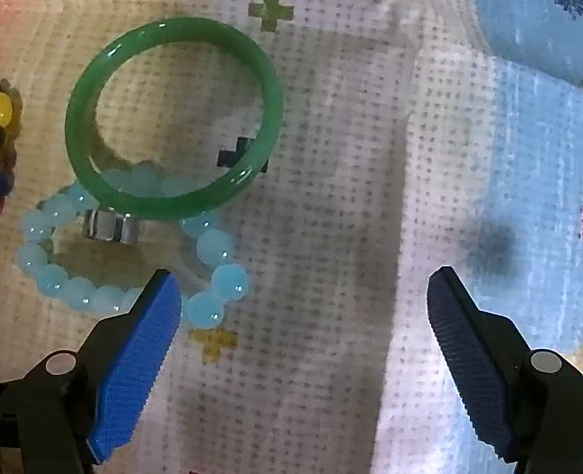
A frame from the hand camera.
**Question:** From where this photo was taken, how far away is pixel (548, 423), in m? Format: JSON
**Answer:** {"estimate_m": 0.061}

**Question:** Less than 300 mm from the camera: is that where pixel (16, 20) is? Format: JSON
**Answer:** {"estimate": true}

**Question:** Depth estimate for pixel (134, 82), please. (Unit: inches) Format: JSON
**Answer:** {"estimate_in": 5.5}

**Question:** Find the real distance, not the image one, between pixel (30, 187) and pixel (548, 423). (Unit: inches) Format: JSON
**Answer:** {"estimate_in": 6.4}

